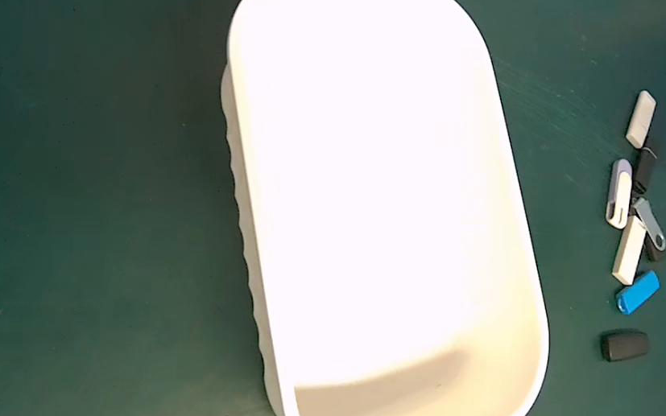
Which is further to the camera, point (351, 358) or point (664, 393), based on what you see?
point (664, 393)

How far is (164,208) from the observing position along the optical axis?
29.2 cm

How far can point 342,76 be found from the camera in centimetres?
33.8

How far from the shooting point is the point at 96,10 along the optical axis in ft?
0.943

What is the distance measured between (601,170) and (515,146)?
0.318 ft

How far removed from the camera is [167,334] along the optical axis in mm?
287

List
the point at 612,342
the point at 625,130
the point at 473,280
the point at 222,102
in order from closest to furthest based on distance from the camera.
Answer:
1. the point at 222,102
2. the point at 473,280
3. the point at 612,342
4. the point at 625,130

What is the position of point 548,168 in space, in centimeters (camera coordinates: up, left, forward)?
(2.9, -17.2, 41.0)

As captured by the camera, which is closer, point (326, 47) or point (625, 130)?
point (326, 47)

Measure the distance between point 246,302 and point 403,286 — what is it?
9.6 centimetres

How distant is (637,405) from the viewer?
16.51 inches

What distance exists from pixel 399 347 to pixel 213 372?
108 millimetres

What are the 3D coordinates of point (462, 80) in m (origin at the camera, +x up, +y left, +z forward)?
(0.075, -0.082, 0.325)

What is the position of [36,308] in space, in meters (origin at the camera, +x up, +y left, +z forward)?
(-0.039, 0.129, 0.267)

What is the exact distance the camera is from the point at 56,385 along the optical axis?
26.8 cm

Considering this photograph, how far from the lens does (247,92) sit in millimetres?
247

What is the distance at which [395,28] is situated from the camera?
32.9 centimetres

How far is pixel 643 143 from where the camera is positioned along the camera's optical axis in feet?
1.517

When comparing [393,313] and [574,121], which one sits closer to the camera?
[393,313]

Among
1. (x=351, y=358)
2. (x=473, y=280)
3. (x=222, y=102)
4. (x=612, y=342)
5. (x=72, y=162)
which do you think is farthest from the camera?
(x=612, y=342)

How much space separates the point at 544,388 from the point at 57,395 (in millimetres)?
297

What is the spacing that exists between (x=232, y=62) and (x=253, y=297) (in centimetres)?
11.8

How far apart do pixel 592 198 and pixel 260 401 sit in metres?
0.296
